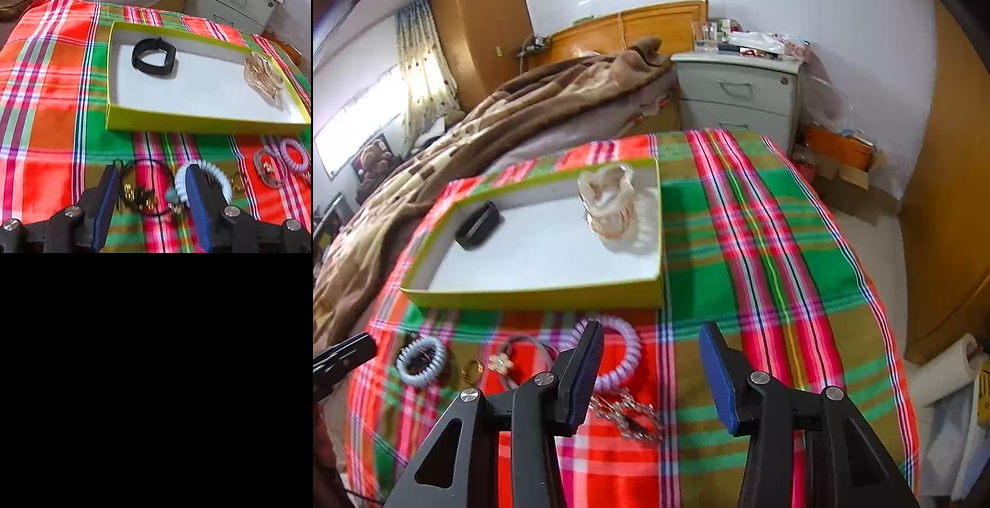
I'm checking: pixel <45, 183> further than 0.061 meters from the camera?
Yes
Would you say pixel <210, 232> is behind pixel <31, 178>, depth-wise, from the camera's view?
No
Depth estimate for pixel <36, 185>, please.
0.143 meters
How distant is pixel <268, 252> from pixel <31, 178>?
0.164 meters
